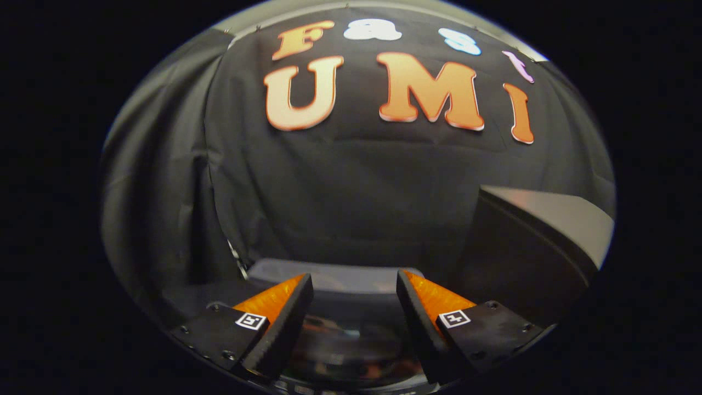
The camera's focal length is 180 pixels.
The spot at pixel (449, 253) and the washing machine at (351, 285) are 0.44 meters apart.
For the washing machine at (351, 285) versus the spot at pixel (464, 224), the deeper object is the spot at pixel (464, 224).
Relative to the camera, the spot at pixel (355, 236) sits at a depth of 0.62 meters.
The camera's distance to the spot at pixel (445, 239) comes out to 0.58 meters.
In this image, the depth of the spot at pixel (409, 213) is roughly 0.56 meters.
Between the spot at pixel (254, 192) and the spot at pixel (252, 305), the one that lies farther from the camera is the spot at pixel (254, 192).
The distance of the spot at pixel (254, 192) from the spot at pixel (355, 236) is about 0.45 meters.
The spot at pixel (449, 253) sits 0.59 meters from the camera.
